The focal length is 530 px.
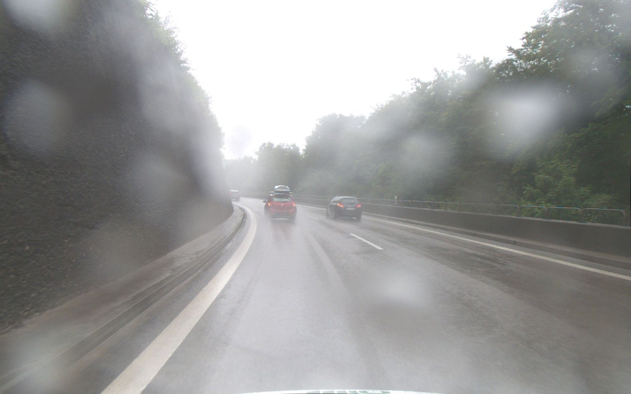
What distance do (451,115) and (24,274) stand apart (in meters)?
47.7

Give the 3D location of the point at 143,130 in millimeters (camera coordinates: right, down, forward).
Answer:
(-4161, -1427, 12463)

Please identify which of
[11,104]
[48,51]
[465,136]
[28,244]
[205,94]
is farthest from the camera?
[465,136]

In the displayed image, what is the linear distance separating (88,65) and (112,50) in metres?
1.83

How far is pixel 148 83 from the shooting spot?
14505 millimetres

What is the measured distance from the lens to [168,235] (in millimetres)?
12105

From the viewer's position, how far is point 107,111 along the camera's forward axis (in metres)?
9.99

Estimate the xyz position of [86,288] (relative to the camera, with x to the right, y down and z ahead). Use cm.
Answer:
(-313, 121, 709)

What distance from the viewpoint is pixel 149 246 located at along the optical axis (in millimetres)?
10425

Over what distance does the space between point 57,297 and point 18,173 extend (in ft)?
4.77

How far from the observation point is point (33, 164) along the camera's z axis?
6542mm

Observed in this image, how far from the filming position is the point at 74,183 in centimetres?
763

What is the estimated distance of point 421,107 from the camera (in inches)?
2418

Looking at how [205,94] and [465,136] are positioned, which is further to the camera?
[465,136]

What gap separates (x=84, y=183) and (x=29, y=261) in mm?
2230

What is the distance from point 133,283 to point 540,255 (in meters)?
10.6

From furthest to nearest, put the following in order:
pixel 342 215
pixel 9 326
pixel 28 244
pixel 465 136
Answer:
pixel 465 136
pixel 342 215
pixel 28 244
pixel 9 326

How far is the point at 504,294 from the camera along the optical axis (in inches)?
332

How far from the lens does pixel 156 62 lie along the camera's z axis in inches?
653

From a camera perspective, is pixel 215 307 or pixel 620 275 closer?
pixel 215 307

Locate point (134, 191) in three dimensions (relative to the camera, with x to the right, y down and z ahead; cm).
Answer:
(-366, -5, 1042)

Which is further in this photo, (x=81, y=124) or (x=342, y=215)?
(x=342, y=215)

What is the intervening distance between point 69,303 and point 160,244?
16.1 ft
